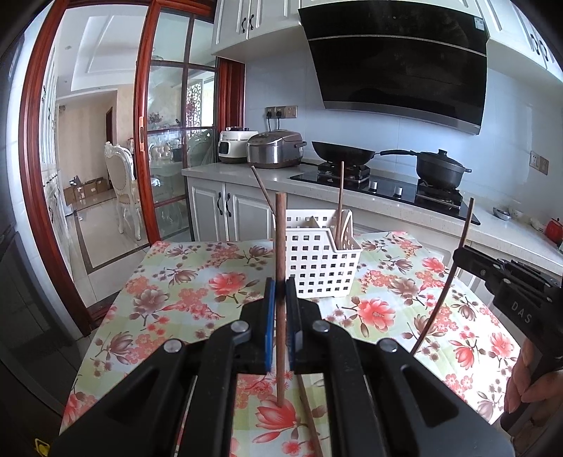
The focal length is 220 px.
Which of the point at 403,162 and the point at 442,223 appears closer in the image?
the point at 442,223

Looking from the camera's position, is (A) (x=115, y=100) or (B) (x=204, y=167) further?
(A) (x=115, y=100)

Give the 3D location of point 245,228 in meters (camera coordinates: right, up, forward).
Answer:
(-0.182, 0.015, 1.114)

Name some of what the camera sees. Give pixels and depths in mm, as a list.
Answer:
- white basket (316,259): 346 mm

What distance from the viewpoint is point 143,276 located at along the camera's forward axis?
0.420 meters

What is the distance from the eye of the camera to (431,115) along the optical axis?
78.4 cm

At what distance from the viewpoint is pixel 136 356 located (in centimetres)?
23.7

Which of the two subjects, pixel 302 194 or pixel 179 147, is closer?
pixel 302 194

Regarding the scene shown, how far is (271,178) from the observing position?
37.02 inches

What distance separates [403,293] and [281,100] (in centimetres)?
144.0

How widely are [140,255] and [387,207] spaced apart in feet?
6.822

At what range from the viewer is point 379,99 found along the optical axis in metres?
0.891

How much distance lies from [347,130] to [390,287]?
1060 mm

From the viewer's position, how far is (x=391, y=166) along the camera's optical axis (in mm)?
1100

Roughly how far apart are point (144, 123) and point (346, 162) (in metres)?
1.185

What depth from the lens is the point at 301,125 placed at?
4.364 feet

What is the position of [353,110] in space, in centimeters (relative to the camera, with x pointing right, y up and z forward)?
(40.7, 67.5, 102.9)

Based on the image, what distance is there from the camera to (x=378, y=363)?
5.9 centimetres
